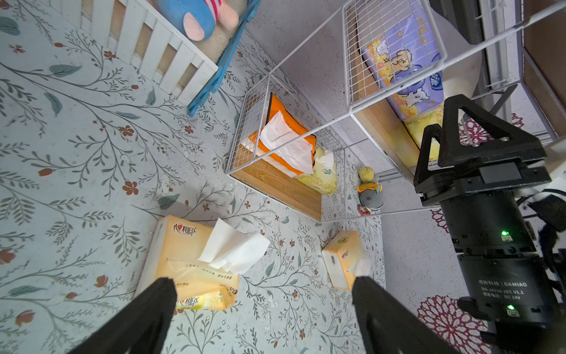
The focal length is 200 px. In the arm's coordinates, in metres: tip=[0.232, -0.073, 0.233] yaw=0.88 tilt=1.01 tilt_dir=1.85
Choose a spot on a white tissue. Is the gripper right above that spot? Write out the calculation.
White tissue: at (233, 251)
Where the gripper would land: (161, 262)
Offset right in the picture ≈ 0.070 m
Offset up in the picture ≈ 0.010 m
Picture right, in the arm's axes = (cos(yaw), sin(yaw)) = (cos(0.88), sin(0.88)) = (0.637, 0.771)
Picture up, in the arm's axes = (-sin(yaw), cos(yaw)) = (-0.771, 0.637)
Move = offset right × picture right + offset up × picture up = 0.070 × (0.637, 0.771) + 0.010 × (-0.771, 0.637) = (0.037, 0.060) m
New position = tip + move = (0.232, -0.073) + (0.037, 0.060) = (0.269, -0.013) m
Length of the move = √(0.037² + 0.060²) = 0.070 m
Lined up (within 0.02 m)? 0.070 ≥ 0.02, so no
